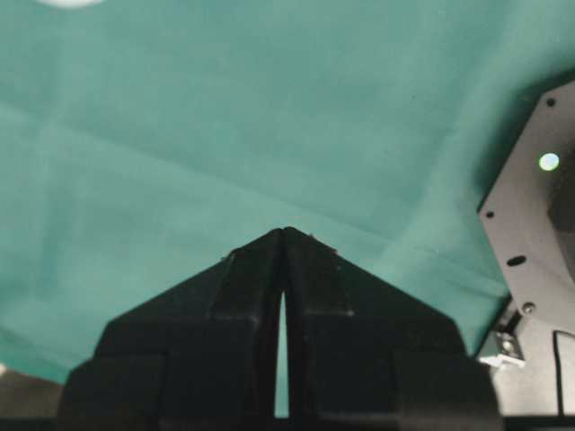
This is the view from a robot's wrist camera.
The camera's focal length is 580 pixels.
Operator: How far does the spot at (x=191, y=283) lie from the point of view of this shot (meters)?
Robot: 0.108
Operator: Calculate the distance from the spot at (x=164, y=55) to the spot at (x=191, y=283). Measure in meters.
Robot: 0.313
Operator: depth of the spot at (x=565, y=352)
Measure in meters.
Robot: 0.440
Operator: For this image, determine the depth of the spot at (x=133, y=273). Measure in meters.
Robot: 0.469
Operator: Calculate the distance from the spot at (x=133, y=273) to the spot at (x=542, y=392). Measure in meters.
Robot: 0.338
